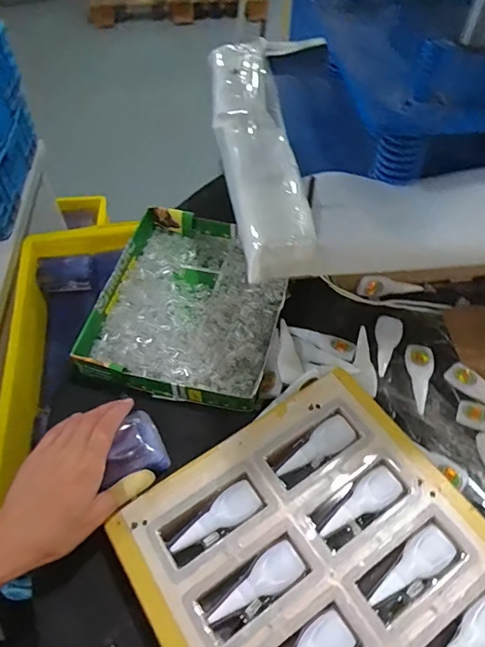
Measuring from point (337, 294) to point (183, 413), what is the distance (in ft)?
0.79

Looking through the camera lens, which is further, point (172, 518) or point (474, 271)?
point (474, 271)

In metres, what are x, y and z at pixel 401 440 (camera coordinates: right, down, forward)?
(0.152, 0.113, 0.438)

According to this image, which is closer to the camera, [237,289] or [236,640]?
[236,640]

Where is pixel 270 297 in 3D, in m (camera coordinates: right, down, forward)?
(0.033, -0.031, 0.554)

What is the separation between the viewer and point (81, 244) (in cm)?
96.2

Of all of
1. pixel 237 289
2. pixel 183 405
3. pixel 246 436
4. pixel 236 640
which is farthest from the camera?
pixel 237 289

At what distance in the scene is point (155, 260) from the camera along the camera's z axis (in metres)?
0.61

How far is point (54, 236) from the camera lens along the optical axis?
0.88 metres

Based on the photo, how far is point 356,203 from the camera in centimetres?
41.8

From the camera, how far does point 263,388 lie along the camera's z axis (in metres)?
0.49

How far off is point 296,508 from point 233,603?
9.1cm

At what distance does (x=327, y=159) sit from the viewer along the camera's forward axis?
1.581ft

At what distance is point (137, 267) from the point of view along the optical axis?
1.967 feet

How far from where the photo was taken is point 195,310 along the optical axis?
22.21 inches

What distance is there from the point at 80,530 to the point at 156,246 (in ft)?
1.25

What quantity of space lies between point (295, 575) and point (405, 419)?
0.20 m

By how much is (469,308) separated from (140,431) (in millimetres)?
420

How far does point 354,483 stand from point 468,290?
0.31 m

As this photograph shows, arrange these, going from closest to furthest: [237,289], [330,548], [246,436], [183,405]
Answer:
[330,548]
[246,436]
[183,405]
[237,289]

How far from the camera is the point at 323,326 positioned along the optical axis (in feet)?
1.78

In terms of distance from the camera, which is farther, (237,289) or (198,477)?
(237,289)

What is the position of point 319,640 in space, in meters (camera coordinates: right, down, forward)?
(0.059, 0.245, 0.346)
